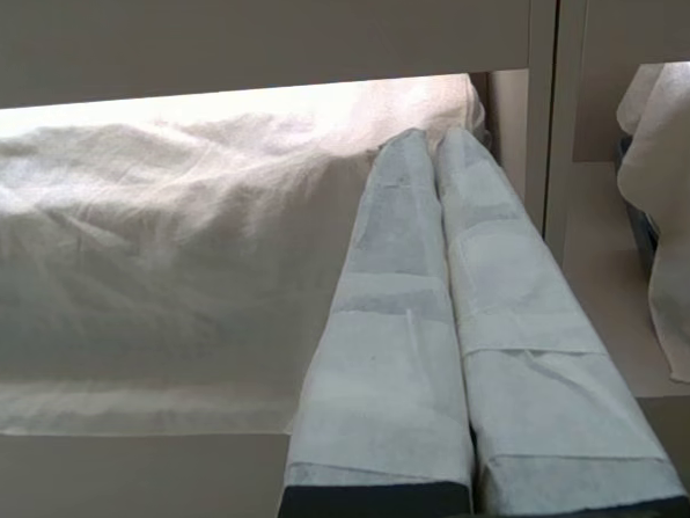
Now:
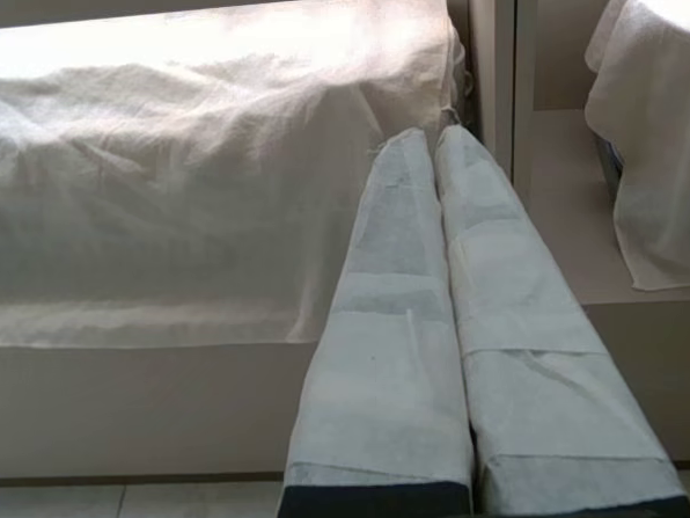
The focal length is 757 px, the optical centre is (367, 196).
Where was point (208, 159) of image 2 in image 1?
[199, 234]
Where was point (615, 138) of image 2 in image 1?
[650, 208]
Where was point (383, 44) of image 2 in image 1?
[394, 106]
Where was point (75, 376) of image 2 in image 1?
[55, 459]
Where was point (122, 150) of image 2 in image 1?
[103, 221]
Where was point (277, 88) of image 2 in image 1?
[275, 156]
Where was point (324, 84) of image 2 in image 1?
[327, 154]
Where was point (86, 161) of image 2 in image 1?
[63, 233]
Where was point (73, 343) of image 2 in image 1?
[50, 431]
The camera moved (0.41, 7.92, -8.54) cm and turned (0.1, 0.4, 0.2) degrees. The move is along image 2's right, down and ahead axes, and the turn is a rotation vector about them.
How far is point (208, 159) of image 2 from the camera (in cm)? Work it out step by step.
Match in image 1: (199, 234)
Lens distortion: small
Corrected for the turn = (199, 234) rotated by (-0.1, -0.4, -0.2) degrees = (194, 236)
Parallax in y = 236 - 159 = 77 px
Pixels from centre = 236 - 196 = 40 px
Depth = (focal length · move down - pixels from centre · move ahead) / parallax = (757 · 7.92 - 40 · (-8.54)) / 77 = (5995.44 - (-341.6)) / 77 = 6337.04 / 77 = 82.3 cm
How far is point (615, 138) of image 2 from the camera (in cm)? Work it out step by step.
Match in image 1: (650, 208)
Lens distortion: small
Corrected for the turn = (650, 208) rotated by (-0.1, -0.4, -0.2) degrees = (644, 208)
Parallax in y = 208 - 138 = 70 px
Pixels from centre = 208 - 196 = 12 px
Depth = (focal length · move down - pixels from centre · move ahead) / parallax = (757 · 7.92 - 12 · (-8.54)) / 70 = (5995.44 - (-102.48)) / 70 = 6097.92 / 70 = 87.1 cm
